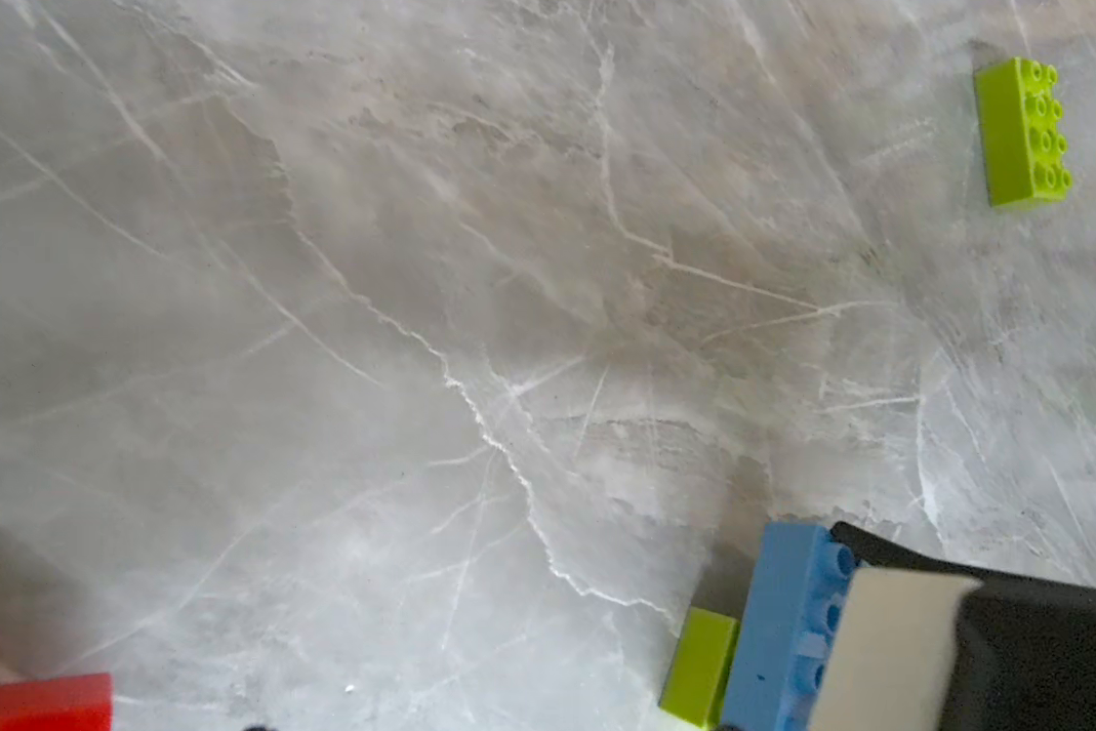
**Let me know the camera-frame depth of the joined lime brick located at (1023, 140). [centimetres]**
About 32.9 centimetres

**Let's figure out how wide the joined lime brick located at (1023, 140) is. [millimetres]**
About 36 millimetres

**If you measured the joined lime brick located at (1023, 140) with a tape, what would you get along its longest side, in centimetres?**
About 6.8 centimetres

